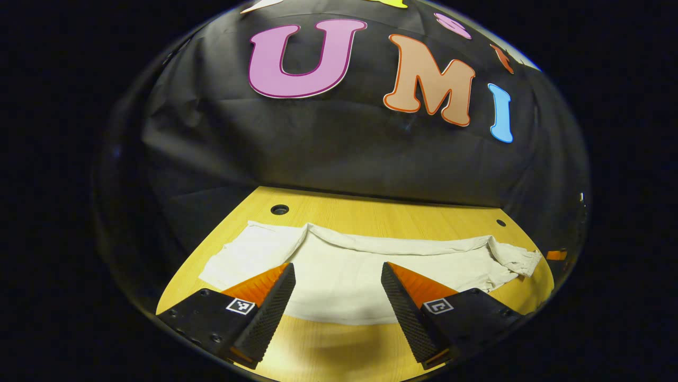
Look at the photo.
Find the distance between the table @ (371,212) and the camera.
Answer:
18.3 inches
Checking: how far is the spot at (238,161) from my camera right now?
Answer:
17.9 inches
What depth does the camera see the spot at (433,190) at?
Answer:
18.9 inches
